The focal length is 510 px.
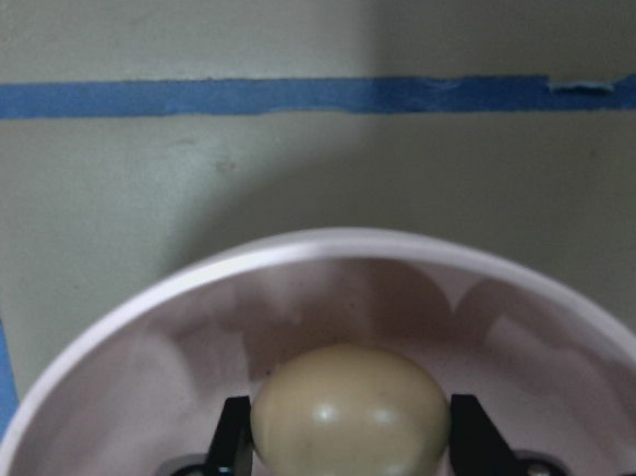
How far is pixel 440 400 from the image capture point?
137 mm

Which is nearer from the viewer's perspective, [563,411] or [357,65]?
[357,65]

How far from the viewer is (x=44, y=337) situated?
165mm

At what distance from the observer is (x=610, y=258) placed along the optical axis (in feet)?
0.529

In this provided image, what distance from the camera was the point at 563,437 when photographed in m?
0.172

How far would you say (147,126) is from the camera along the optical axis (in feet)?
0.481

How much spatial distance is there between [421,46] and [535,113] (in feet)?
0.127

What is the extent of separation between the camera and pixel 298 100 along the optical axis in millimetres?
145

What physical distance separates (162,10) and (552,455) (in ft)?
0.613

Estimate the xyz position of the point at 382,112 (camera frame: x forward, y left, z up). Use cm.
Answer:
(14.7, -1.9, 3.6)

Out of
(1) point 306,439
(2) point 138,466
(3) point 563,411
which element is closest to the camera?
(1) point 306,439

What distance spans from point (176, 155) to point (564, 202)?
118mm

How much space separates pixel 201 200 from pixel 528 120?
10.0 cm

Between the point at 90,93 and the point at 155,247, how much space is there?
1.92 inches

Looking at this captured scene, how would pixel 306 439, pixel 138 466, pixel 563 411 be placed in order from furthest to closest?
1. pixel 563 411
2. pixel 138 466
3. pixel 306 439

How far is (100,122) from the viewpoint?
14.6 cm

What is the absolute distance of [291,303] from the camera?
15.5 centimetres

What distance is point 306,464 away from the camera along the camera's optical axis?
0.128 metres

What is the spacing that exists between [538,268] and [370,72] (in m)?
0.081

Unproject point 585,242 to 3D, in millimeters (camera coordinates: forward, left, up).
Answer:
(159, -83, -1)

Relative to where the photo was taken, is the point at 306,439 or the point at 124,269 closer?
the point at 306,439

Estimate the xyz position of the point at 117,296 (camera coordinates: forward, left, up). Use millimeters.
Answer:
(161, 65, -19)

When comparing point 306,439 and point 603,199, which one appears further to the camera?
point 603,199
